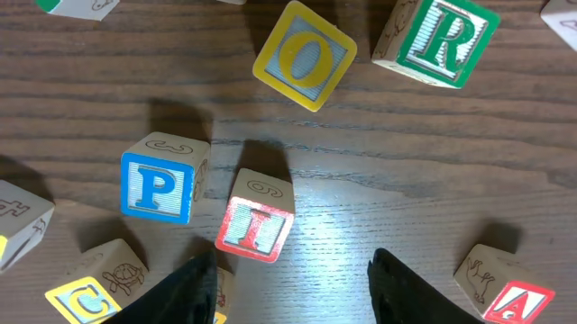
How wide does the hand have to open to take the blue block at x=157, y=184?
3.0 cm
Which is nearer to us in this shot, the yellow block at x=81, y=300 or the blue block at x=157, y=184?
the blue block
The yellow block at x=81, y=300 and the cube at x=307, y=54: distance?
16.1 cm
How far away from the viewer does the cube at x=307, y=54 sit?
10.6 cm
